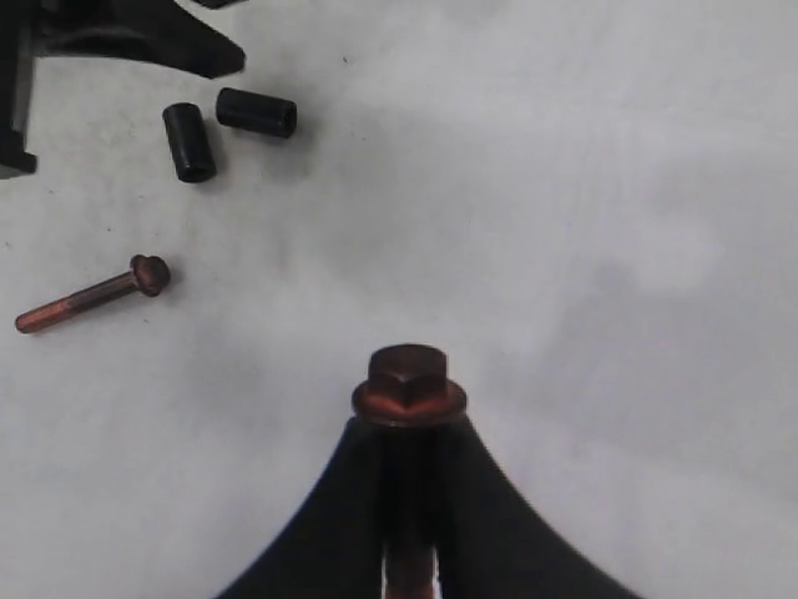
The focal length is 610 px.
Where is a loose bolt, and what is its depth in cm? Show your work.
Position in the image: (87, 298)
Edges: (34, 333), (166, 265)
Size in the image = √((166 - 34)² + (333 - 265)²) = 148 px
Actual size ≈ 7.1 cm
Distance = focal length · actual size / size in the image = 610 · 7.1 / 148 = 29.3 cm
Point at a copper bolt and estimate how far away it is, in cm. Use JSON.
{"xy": [410, 386], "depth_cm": 9.5}
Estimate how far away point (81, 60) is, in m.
0.303
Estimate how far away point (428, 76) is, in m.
0.282
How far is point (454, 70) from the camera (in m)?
0.281
